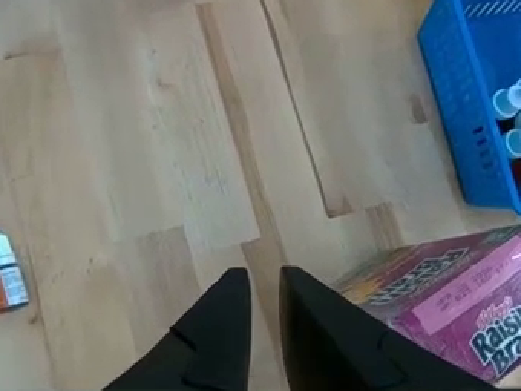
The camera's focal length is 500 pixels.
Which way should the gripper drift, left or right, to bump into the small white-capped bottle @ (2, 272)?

left

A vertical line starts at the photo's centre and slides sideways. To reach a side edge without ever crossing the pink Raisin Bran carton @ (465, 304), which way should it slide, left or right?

left

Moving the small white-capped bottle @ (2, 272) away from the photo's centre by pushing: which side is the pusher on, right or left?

right

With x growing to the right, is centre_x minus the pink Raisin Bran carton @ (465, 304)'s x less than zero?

yes

